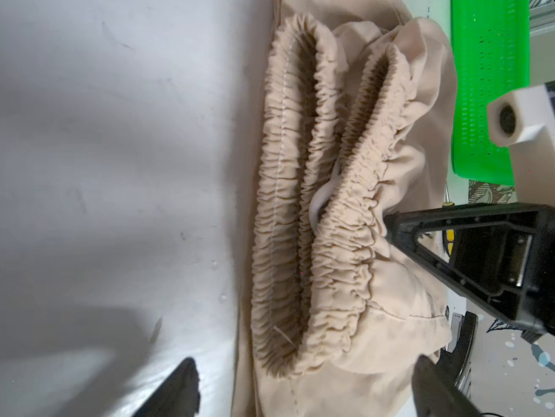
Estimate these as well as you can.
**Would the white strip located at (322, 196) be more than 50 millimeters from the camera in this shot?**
Yes

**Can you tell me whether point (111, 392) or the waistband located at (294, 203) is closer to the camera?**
Point (111, 392)

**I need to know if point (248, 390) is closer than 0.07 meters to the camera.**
No

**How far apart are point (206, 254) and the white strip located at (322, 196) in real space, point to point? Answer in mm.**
Around 55 millimeters

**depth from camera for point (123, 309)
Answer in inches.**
Around 3.9 inches

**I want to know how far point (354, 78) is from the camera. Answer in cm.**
Around 14.4 centimeters

